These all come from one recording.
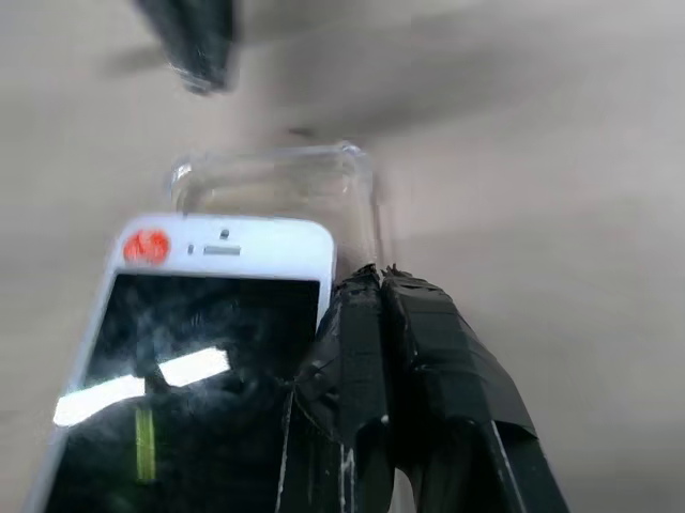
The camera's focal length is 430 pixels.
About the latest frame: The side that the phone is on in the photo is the left.
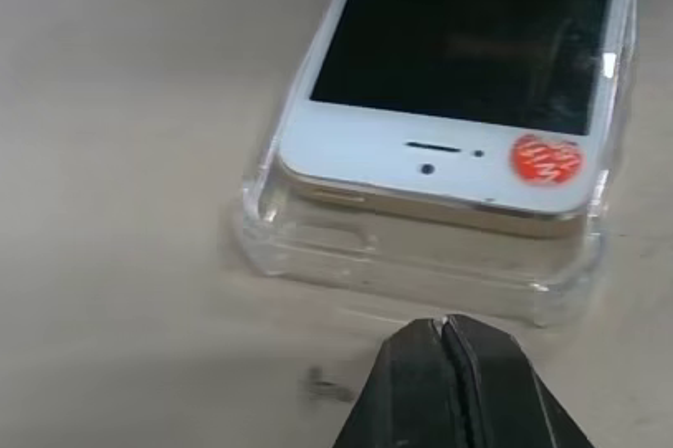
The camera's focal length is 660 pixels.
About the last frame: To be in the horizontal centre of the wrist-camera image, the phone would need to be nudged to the left.
